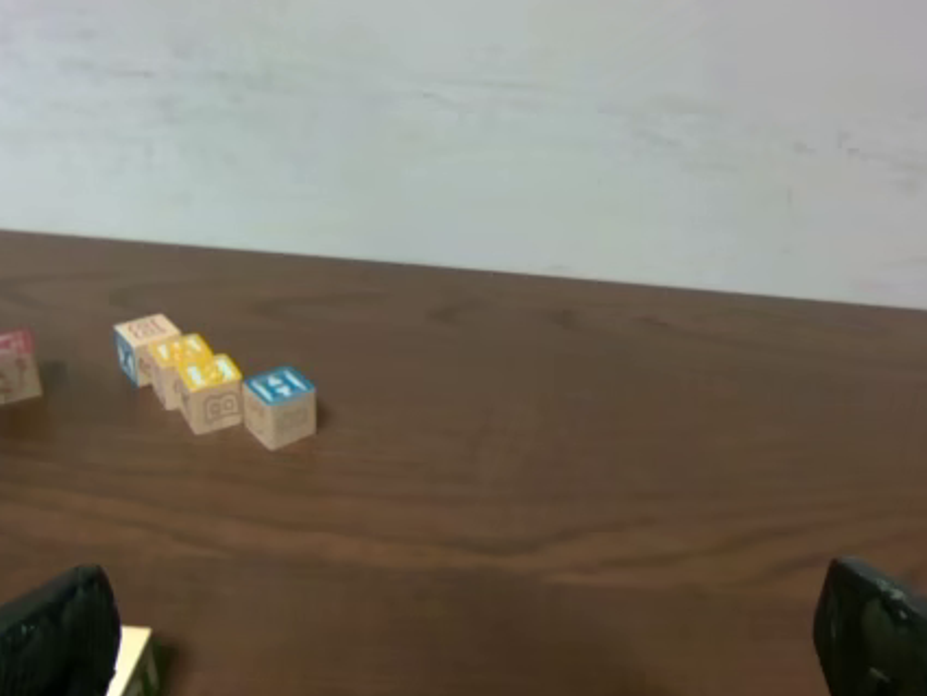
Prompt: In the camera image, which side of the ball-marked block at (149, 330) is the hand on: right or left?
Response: right

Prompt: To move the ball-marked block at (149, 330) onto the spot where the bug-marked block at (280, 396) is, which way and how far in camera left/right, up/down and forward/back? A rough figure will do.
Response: right by 4 inches; down by 1 inch; back by 2 inches

